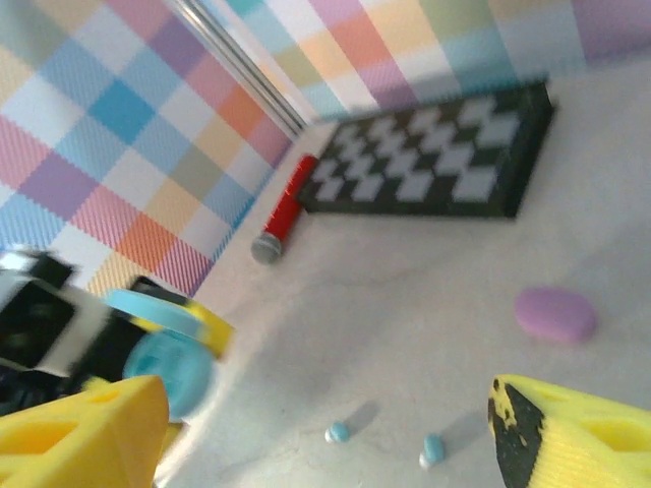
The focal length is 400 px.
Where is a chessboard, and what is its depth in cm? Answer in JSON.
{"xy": [455, 158], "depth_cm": 48.1}
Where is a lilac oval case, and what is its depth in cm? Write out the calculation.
Pixel: (556, 314)
Opposite edges: (550, 338), (561, 289)
Apparent span = sqrt((561 - 550)^2 + (338 - 289)^2) = 50 px
Actual span: about 4.3 cm
Depth = focal length * actual span / apparent span = 400 * 4.3 / 50 = 34.4 cm
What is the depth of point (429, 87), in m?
0.669
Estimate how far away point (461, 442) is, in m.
0.336
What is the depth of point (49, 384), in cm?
23.8
